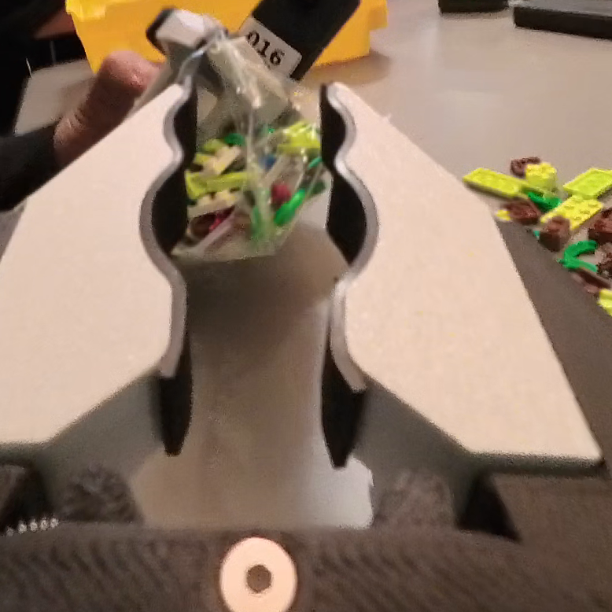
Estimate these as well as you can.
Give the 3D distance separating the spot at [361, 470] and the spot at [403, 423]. 6.2 inches.
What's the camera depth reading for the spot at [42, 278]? 3.2 inches.
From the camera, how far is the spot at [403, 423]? 2.9 inches.
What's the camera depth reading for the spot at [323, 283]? 12.1 inches.
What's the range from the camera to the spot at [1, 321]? 3.0 inches.
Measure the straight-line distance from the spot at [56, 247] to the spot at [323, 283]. 8.9 inches.
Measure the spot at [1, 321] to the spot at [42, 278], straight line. 0.3 inches.
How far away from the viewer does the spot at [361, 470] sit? 9.0 inches.
